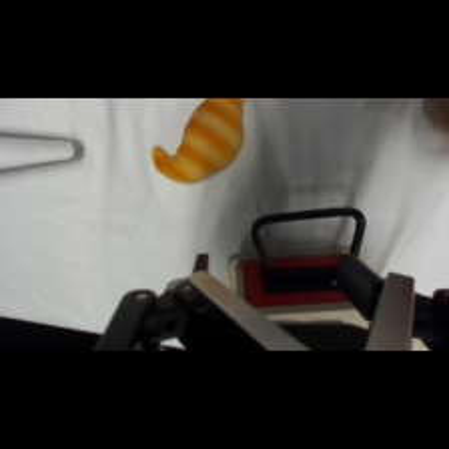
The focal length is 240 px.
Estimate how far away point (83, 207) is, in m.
0.272
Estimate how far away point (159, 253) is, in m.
0.286
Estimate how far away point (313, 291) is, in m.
0.226
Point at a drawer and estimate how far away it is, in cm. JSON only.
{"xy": [297, 279], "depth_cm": 23.7}
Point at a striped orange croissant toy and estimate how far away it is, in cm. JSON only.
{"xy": [203, 141], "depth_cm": 22.0}
